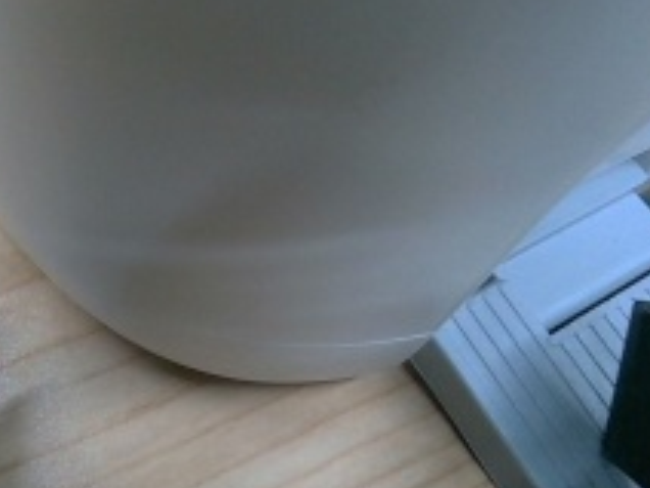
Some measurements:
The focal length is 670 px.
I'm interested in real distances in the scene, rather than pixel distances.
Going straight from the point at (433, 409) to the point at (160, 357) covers 2 inches.
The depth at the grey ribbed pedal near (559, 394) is 4 inches.
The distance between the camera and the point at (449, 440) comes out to 4 inches.
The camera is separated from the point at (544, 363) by 4 inches.
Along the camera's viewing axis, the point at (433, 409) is 5 inches out.
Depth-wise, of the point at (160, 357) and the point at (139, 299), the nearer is the point at (139, 299).
